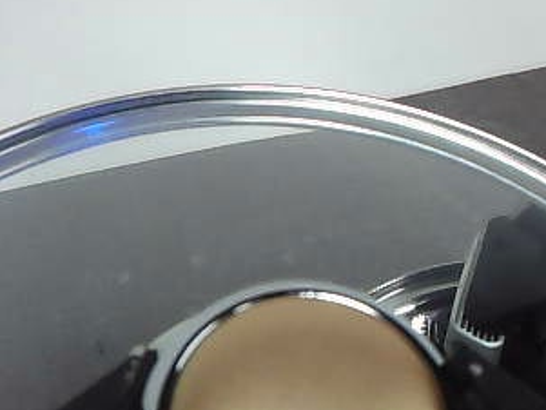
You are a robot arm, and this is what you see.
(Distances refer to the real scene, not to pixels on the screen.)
1. How far off is the spot at pixel (312, 224) from the spot at pixel (35, 367)? A rough figure will do.
My estimate is 27 centimeters.
2. If I drew a straight line from the spot at pixel (539, 225) to the spot at pixel (494, 302), how long would it be? A rough figure will do.
Looks like 4 centimeters.
3. Figure out whether the spot at pixel (539, 225) or the spot at pixel (160, 17) is nearer the camera.
Going with the spot at pixel (539, 225).
4. How far does the camera sit from the spot at pixel (472, 283)? A rough figure will do.
30 centimeters.
5. Judging from the image, how far is the spot at pixel (472, 283) from the spot at pixel (195, 365)? A rough figure will do.
Close to 21 centimeters.
